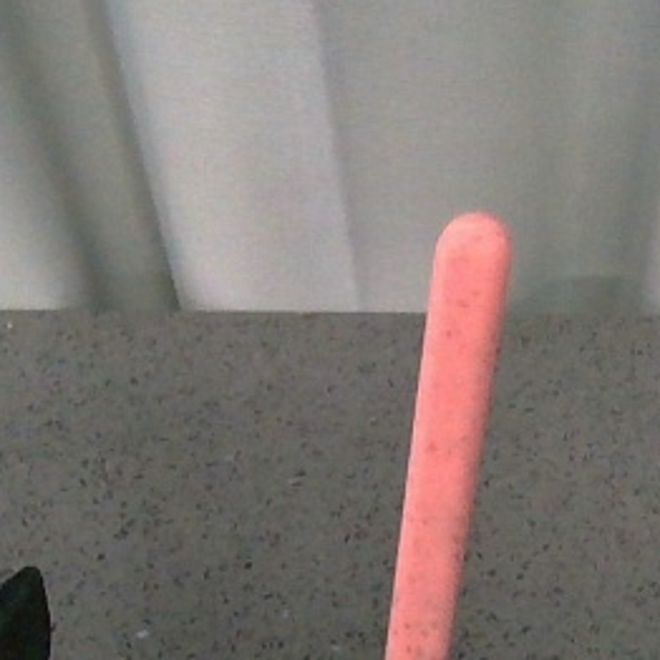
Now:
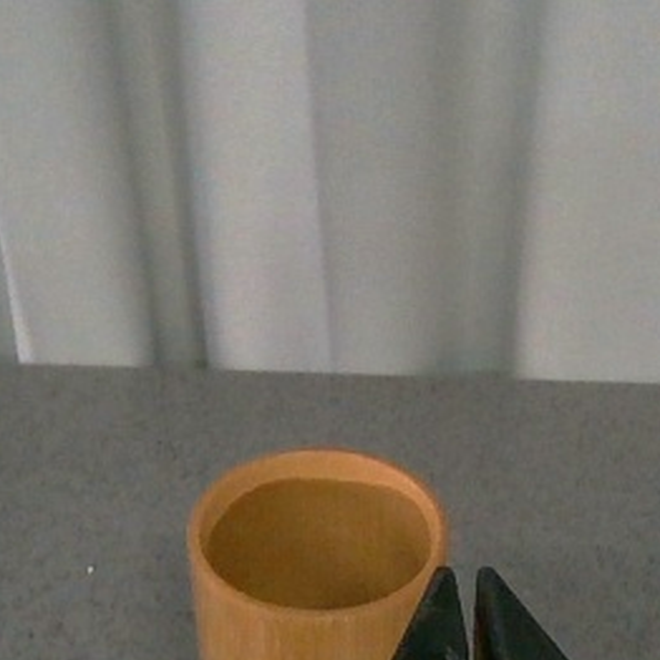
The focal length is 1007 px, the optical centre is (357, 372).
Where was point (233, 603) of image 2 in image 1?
out of view
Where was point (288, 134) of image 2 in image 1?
out of view
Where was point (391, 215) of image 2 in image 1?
[454, 63]
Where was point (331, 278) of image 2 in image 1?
[352, 176]
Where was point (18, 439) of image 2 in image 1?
out of view
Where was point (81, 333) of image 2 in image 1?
out of view
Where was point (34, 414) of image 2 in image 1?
out of view
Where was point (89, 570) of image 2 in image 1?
out of view
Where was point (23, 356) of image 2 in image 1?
out of view
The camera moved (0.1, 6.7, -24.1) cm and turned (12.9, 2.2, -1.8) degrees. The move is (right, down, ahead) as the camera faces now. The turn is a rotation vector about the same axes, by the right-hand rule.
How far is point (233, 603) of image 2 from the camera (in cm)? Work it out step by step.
Match in image 1: out of view, so can't triangulate
Depth ≈ 28.8 cm
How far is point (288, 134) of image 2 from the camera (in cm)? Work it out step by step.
Match in image 1: out of view, so can't triangulate
Depth ≈ 54.8 cm
